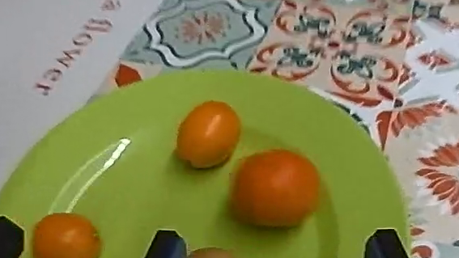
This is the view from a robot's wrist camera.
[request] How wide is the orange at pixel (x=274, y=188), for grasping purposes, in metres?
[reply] It measures about 0.040 metres.
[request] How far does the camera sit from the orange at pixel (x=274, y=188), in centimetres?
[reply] It's roughly 22.3 centimetres from the lens.
